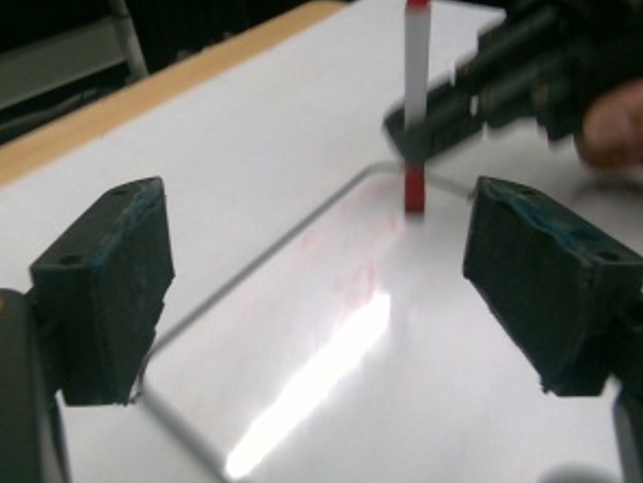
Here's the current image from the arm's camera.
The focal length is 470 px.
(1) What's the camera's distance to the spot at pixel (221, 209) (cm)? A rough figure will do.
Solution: 29 cm
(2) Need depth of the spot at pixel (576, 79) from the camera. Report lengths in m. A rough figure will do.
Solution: 0.20 m
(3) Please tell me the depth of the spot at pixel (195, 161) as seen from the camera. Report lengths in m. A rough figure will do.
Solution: 0.34 m
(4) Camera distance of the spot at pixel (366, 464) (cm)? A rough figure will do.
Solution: 18 cm
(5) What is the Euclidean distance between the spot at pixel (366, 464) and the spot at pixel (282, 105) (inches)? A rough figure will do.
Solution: 12 in
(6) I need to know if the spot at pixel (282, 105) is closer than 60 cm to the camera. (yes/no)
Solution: yes
